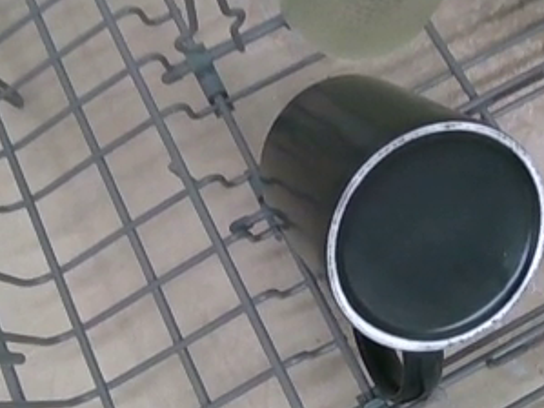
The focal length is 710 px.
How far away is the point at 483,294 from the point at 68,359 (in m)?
0.215

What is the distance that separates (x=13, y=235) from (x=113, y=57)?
11.1 cm

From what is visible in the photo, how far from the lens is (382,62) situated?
0.377 meters

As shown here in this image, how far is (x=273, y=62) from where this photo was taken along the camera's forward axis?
0.384 m

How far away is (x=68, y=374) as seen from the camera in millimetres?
359

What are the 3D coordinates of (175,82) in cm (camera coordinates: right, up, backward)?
(-5.2, 6.6, -38.8)

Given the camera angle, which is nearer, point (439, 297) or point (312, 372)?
point (439, 297)

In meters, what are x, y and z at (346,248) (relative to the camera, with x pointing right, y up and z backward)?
(0.024, -0.014, -0.225)

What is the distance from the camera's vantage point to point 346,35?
1.005ft

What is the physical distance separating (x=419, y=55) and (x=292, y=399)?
20.0 centimetres

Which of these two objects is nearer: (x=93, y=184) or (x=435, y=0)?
(x=435, y=0)

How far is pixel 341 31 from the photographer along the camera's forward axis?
305 mm

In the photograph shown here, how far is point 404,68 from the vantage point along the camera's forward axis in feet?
1.226

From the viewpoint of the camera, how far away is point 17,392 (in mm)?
280

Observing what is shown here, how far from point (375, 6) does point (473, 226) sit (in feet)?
0.336

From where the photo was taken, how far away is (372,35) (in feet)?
0.996

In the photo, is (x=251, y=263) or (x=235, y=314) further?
(x=251, y=263)
